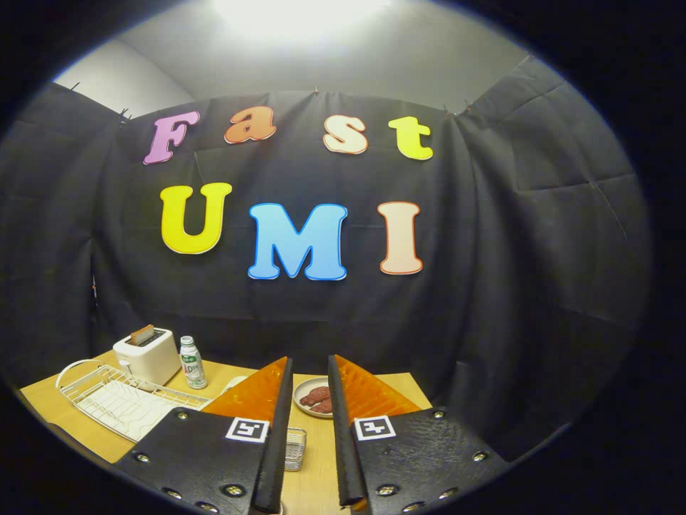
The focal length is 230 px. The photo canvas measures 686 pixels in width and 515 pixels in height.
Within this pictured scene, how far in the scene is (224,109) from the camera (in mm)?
731

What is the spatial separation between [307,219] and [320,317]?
15.21 inches

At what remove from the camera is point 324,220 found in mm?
788

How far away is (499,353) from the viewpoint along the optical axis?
650mm

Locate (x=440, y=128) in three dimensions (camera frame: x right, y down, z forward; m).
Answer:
(0.474, -0.683, 0.863)

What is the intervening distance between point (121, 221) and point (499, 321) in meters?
1.586

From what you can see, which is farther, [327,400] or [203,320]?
[203,320]

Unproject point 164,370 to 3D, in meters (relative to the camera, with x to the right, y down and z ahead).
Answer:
(-0.509, 0.378, 0.457)

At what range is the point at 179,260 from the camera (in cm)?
71.2

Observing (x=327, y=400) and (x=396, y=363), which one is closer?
(x=327, y=400)

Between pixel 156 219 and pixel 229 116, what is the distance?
0.585 meters

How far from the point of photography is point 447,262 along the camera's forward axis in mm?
846

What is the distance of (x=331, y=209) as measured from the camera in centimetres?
79.2

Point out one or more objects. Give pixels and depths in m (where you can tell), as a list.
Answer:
- round plate [313, 397]: 0.536 m
- small wire basket [295, 448]
- white wire dish rack [126, 401]
- small bottle [192, 363]: 0.476 m
- white toaster [147, 355]: 0.396 m

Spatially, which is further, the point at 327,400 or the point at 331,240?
the point at 331,240

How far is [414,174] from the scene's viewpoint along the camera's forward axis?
2.764ft

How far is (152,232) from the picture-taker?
69.1 cm

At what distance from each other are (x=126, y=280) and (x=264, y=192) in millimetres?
730
